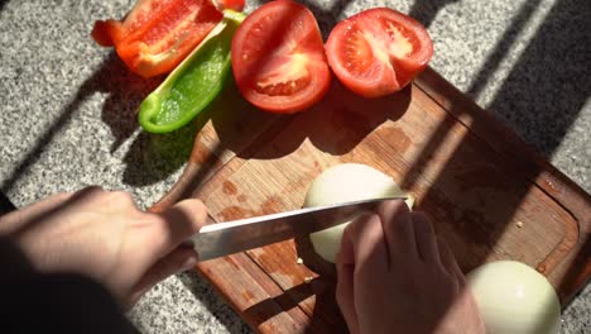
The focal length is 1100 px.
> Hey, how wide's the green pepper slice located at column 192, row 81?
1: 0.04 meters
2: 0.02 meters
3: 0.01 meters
1: 0.04 meters
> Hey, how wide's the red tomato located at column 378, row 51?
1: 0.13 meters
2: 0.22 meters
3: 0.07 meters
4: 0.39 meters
3: 0.07 meters
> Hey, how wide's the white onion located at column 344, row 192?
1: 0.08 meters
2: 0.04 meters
1: 0.08 meters
